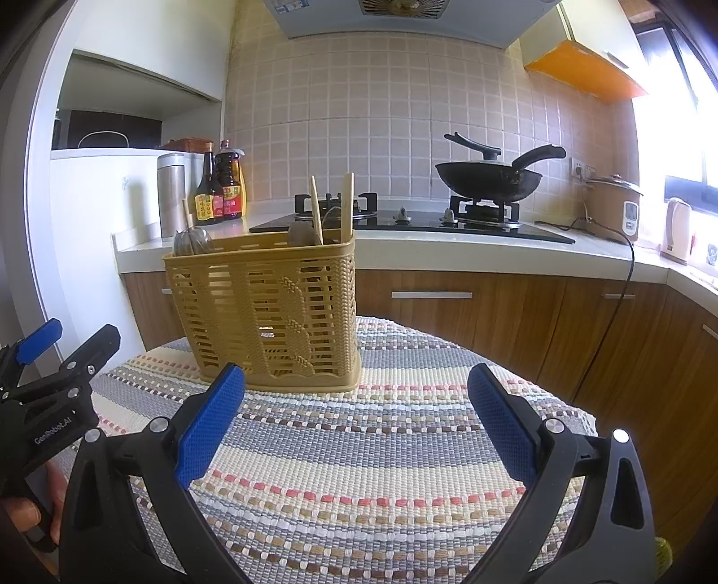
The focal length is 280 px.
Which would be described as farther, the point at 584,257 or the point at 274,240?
the point at 584,257

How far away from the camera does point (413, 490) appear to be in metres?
0.157

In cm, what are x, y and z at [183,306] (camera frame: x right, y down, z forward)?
(-17.2, 1.3, 23.4)

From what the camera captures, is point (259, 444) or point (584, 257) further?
point (584, 257)

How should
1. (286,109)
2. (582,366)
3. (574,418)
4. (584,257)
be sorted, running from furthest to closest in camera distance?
1. (286,109)
2. (582,366)
3. (584,257)
4. (574,418)

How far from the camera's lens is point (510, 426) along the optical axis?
0.068 meters

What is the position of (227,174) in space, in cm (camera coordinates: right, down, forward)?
(-44.4, -40.4, 80.0)

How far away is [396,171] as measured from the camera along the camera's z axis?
0.920 meters

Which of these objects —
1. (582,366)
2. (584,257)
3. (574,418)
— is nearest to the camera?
(574,418)

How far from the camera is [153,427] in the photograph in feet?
0.193

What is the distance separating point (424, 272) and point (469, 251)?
0.083 metres

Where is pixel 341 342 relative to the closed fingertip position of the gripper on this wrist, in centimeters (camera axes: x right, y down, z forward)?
(-1.6, 0.6, 11.1)

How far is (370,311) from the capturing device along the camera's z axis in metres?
0.478

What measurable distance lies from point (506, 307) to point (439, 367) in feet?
0.883

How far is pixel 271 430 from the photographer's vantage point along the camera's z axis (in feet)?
0.698

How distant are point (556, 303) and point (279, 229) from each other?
58.5 centimetres

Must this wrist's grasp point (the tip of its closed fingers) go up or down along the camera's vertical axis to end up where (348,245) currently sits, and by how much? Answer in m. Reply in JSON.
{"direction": "up", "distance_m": 0.073}

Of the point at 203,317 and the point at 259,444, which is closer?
the point at 259,444

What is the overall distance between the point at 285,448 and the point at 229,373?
0.139 meters

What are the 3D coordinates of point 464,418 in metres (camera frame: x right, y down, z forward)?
(0.095, 0.112, 0.218)

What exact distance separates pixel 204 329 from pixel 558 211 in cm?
126.4

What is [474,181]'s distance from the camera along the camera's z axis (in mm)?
599

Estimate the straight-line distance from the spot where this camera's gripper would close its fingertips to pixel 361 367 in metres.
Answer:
0.172

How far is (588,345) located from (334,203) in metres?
0.744

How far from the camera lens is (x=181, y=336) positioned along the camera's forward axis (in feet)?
1.743

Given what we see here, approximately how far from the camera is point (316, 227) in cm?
21.7

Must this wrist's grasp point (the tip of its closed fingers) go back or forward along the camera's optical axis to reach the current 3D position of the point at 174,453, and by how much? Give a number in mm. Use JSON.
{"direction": "back", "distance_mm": 75}
